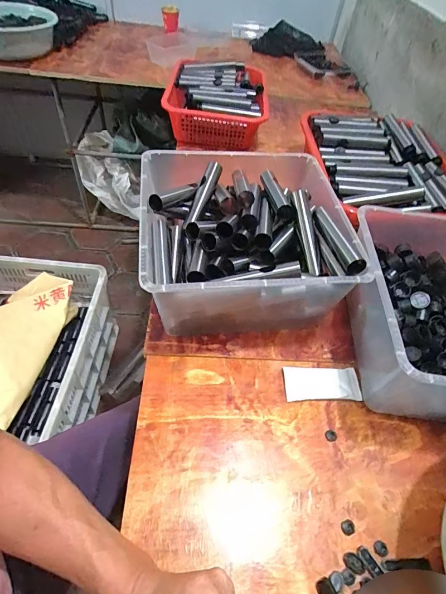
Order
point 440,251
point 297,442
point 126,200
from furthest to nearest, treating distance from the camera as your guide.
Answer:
point 126,200 → point 440,251 → point 297,442

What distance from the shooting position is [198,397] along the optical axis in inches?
18.65

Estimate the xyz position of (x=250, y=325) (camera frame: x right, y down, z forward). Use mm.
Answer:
(42, 44, 535)

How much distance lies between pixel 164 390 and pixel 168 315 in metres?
0.10

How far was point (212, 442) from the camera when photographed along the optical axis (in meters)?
0.44

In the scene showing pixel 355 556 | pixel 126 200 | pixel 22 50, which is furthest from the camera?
pixel 126 200

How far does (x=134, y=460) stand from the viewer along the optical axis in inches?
16.38

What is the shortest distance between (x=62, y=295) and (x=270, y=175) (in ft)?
2.40

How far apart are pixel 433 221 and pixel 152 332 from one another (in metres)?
0.47

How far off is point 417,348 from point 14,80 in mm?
1815

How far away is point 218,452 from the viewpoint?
0.43 metres

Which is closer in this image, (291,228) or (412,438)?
(412,438)

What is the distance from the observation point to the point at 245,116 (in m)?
0.80

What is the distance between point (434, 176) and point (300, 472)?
611mm

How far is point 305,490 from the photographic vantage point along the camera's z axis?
0.41m

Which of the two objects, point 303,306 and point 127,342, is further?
point 127,342

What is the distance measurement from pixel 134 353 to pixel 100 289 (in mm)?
293

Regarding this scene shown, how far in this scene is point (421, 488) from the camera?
42.5cm

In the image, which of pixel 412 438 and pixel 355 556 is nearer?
pixel 355 556

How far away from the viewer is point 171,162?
1.913 feet

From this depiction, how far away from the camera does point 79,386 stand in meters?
0.92

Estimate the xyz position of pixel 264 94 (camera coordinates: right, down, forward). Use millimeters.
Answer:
(104, -508, 874)

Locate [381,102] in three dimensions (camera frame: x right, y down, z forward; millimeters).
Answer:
(482, -594, 1064)
